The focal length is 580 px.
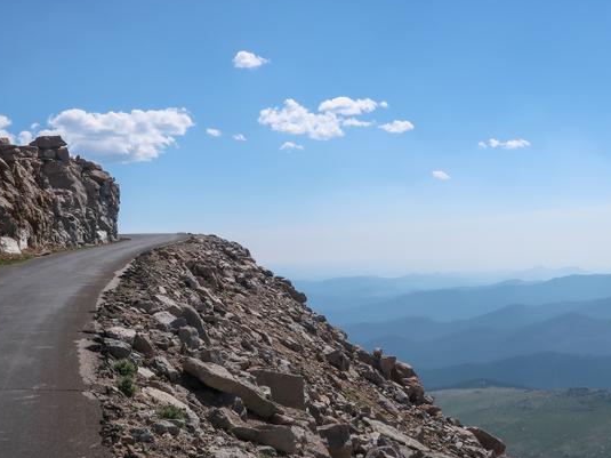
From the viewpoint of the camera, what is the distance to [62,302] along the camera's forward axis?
18185 millimetres

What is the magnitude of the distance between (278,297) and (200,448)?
25837 mm

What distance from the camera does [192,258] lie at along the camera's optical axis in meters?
32.4

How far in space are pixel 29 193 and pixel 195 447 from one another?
36.8m

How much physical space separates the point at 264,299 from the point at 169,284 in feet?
30.6

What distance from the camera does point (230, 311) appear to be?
24025 mm

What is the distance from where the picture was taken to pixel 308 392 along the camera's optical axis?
54.7 feet

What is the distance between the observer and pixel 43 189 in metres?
46.3

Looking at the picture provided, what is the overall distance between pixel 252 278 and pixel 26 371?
25.4 metres

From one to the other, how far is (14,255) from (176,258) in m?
9.83

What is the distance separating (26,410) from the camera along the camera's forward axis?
931 centimetres

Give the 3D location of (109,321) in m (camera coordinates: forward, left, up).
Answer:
(14.97, 5.01, -2.36)

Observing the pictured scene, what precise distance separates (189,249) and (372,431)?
78.1 feet

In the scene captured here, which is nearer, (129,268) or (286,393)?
(286,393)

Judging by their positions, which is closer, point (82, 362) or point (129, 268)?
point (82, 362)

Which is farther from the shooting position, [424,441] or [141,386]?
[424,441]

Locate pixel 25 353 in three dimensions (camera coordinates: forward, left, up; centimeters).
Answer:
(1255, 596, -265)

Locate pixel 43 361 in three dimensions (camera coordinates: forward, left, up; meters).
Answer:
(11.92, 5.29, -2.68)

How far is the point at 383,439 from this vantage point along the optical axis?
51.7 feet

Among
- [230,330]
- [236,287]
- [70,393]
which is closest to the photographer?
[70,393]

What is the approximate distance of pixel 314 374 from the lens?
20.8m

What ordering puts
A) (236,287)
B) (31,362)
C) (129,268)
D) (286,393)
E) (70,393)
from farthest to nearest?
(236,287)
(129,268)
(286,393)
(31,362)
(70,393)

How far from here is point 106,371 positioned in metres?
11.1
